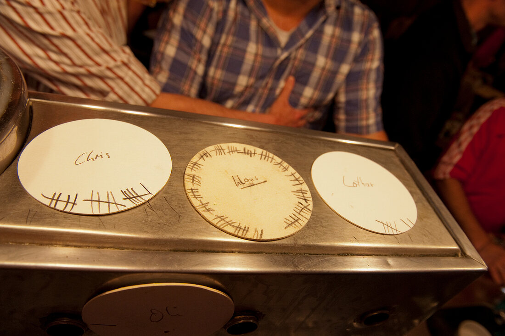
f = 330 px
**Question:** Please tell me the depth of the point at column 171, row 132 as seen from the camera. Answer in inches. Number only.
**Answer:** 10.8

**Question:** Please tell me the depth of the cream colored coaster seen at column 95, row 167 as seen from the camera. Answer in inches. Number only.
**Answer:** 9.0

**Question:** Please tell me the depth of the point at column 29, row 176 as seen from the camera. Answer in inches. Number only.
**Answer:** 8.3

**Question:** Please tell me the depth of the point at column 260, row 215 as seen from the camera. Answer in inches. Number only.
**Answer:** 9.3

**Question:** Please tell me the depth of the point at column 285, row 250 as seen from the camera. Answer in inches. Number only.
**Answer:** 8.9

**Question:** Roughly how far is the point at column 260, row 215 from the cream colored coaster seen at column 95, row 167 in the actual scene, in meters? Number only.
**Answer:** 0.118

